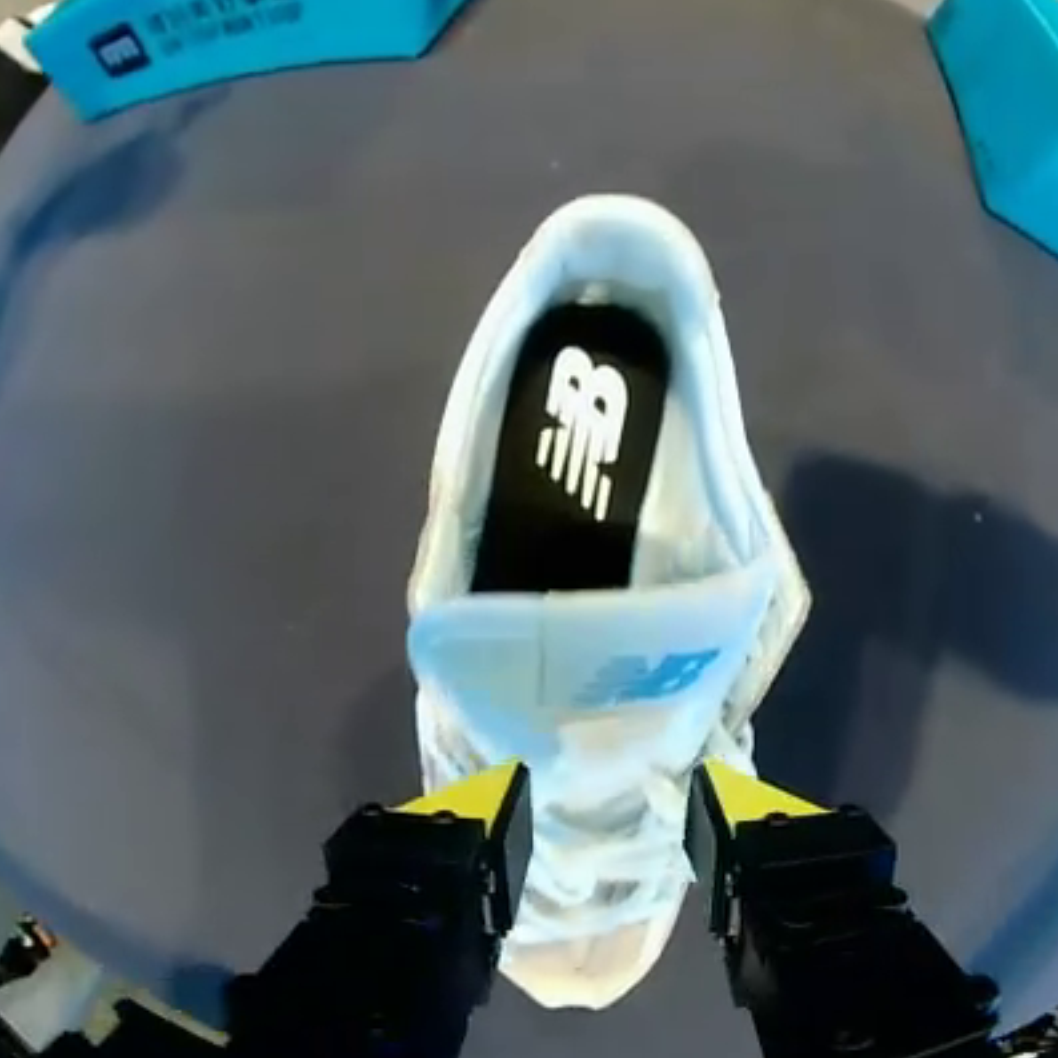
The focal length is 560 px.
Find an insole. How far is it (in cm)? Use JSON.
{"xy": [584, 409], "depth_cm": 16.4}
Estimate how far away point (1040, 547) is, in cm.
27.1
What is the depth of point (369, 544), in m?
0.23
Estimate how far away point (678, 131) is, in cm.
25.7
